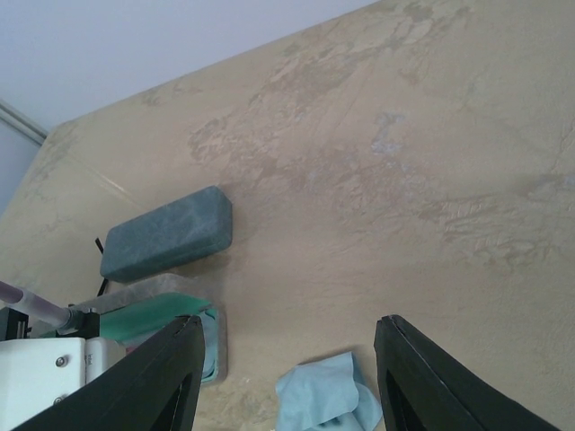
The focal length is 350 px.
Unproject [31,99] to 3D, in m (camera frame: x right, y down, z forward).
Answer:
(-0.525, -0.235, 0.714)

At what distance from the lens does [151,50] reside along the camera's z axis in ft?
1.938

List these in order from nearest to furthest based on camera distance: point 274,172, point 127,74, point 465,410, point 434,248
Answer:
point 465,410 < point 434,248 < point 274,172 < point 127,74

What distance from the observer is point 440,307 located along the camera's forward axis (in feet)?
0.844

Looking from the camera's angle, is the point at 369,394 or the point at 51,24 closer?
the point at 369,394

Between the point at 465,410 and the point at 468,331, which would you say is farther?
the point at 468,331

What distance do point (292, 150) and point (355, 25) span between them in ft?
0.711

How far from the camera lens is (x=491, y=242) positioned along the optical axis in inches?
10.39

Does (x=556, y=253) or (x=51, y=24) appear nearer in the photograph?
(x=556, y=253)

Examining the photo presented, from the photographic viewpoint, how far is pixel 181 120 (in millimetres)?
550

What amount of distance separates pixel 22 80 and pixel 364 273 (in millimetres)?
756

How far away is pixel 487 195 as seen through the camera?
284 millimetres

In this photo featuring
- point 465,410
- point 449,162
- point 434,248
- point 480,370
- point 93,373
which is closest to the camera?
point 465,410

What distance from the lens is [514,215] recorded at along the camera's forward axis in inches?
10.50

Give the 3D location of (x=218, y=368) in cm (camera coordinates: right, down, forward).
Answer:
(-5.8, 13.1, 29.6)

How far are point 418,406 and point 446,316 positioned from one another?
20.6 cm

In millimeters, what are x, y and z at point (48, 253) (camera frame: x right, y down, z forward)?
(-363, 61, 528)

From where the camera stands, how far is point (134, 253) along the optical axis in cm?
38.5

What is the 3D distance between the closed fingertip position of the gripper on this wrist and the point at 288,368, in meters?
0.209

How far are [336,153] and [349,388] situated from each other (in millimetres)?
232

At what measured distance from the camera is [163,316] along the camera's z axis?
0.314m

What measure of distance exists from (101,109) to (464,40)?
66.7 cm

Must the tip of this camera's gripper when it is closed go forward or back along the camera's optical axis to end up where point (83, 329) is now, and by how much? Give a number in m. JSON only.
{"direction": "forward", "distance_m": 0.102}

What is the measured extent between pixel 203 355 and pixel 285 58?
49.3cm

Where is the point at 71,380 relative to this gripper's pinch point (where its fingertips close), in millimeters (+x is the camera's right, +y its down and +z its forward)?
(-115, 55, 88)

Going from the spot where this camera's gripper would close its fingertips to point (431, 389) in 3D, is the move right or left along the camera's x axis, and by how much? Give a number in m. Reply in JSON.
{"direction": "right", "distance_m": 0.025}

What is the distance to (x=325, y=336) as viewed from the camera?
0.929ft
